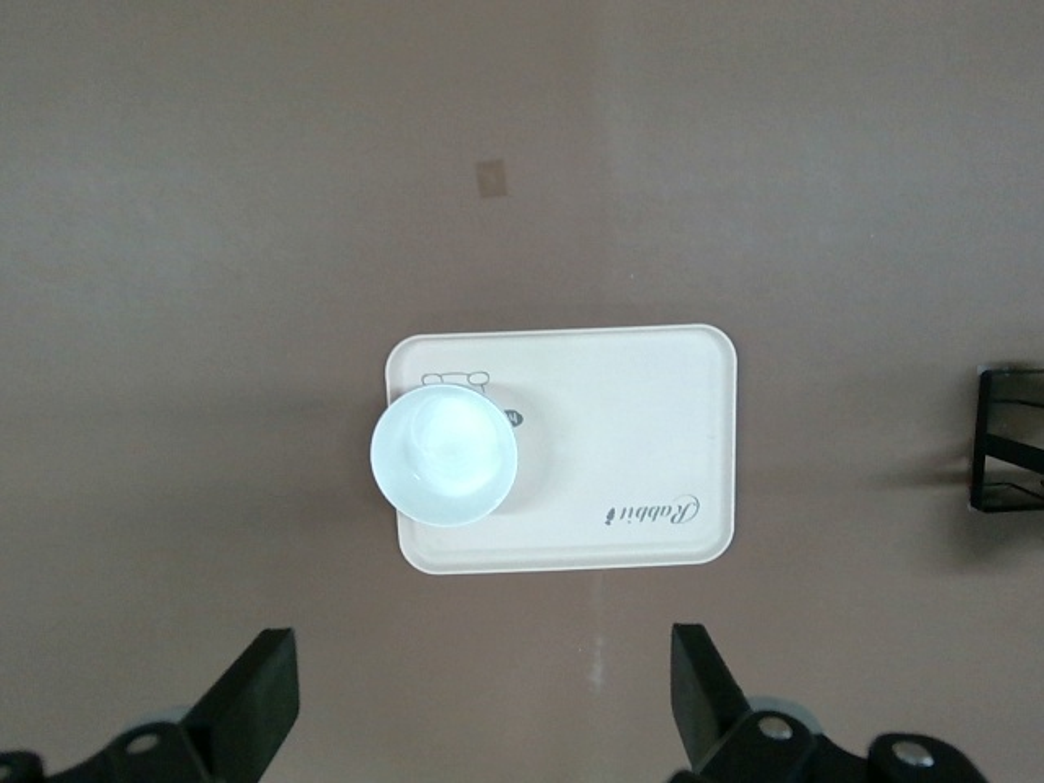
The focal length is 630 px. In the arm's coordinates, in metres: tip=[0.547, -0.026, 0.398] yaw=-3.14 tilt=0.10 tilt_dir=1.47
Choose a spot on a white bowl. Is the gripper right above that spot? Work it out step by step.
White bowl: at (444, 452)
Spot straight below the gripper: (520, 384)
Error right in the image ≈ -0.067 m
Error up in the image ≈ -0.056 m
Image right, in the arm's axes = (cos(yaw), sin(yaw)) = (cos(-3.14), sin(-3.14)) = (-1.000, -0.002)
Image up, in the arm's axes = (-sin(yaw), cos(yaw)) = (0.002, -1.000)
Move = error right × image right + error up × image up = -0.067 × (-1.000, -0.002) + (-0.056) × (0.002, -1.000) = (0.067, 0.056) m
Goal = tip + move = (0.547, -0.026) + (0.067, 0.056) = (0.614, 0.030) m
Length of the move = √(0.067² + 0.056²) = 0.087 m
Lined up (within 0.02 m)? 0.087 ≥ 0.02, so no
